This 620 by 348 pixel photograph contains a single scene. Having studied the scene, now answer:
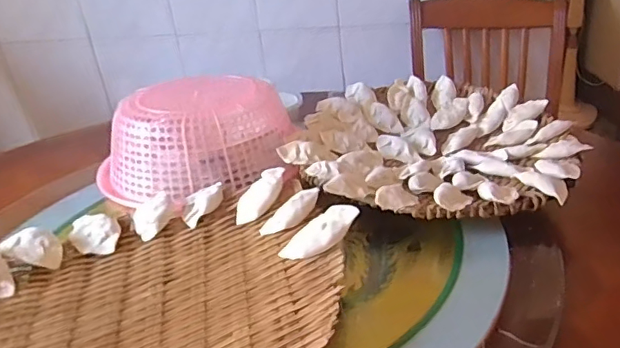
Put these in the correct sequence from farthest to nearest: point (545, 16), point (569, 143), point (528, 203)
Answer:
1. point (545, 16)
2. point (569, 143)
3. point (528, 203)

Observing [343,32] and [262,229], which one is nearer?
[262,229]

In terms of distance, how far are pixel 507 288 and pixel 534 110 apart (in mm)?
358

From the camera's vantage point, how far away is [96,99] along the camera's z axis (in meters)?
1.531

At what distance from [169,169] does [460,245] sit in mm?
368

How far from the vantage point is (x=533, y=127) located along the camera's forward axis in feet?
2.417

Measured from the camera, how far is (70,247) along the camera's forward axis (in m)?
0.632

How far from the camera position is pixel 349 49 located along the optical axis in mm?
1457

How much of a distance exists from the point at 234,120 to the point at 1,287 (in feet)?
0.964

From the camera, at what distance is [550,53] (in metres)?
1.315

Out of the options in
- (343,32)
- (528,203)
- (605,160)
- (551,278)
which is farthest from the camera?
(343,32)

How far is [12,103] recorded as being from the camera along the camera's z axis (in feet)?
5.039

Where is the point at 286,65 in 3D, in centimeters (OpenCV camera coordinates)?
(-5.4, -29.8, 149.1)

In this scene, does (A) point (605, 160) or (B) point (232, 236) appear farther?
(A) point (605, 160)

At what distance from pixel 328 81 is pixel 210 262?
3.297 feet

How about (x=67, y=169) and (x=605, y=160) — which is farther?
(x=67, y=169)

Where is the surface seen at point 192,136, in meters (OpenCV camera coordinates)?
(-0.137, -0.047, 0.695)

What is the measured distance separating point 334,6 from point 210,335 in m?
1.095

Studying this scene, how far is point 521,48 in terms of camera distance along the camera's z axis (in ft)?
4.369

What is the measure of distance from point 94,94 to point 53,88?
0.094m

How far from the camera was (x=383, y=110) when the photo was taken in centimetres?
84.3

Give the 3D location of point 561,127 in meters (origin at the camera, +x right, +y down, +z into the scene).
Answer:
(0.353, -0.066, 0.691)

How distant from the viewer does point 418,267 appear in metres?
0.548
